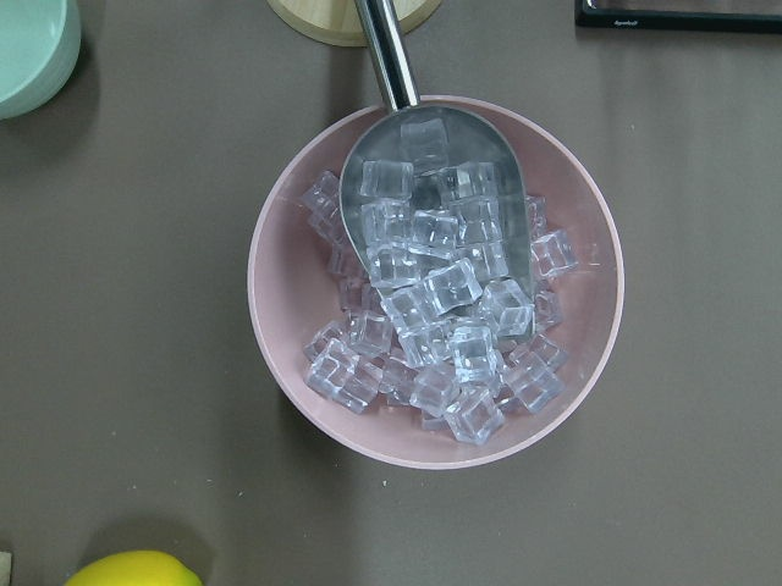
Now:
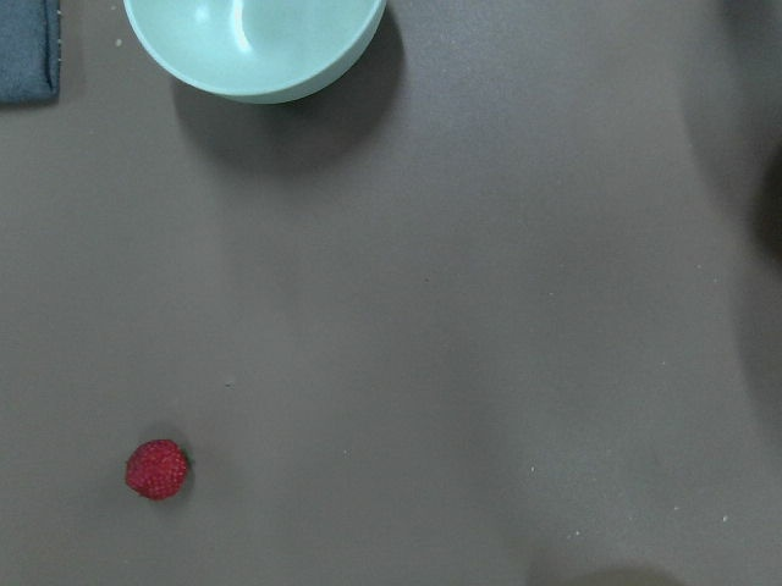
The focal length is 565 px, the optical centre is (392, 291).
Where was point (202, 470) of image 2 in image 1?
out of view
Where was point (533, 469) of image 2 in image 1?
[114, 433]
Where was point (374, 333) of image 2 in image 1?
[23, 309]
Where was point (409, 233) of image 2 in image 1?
[68, 239]
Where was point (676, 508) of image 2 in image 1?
[208, 479]
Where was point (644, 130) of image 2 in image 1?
[252, 201]
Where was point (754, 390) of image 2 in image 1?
[282, 403]
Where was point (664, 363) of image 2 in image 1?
[225, 371]
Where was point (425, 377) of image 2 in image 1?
[53, 350]
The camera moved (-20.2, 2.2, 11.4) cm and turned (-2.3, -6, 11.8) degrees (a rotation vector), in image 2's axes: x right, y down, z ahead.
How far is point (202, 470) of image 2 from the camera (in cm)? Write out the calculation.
In image 1: out of view, so can't triangulate
Depth: about 31.9 cm
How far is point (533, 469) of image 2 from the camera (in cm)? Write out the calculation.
In image 1: (114, 433)
Lens distortion: small
Without the rotation = (114, 433) rotated by (2.3, 6, -11.8) degrees = (216, 449)
Parallax in x = 216 - 533 = -317 px
Pixels from centre = 216 - 392 = -176 px
Depth = (focal length * move right - pixels from centre * move ahead) / parallax = (565 * (-20.2) - (-176) * 11.4) / (-317) = (-11413 - (-2006.4)) / (-317) = -9406.6 / (-317) = 29.7 cm
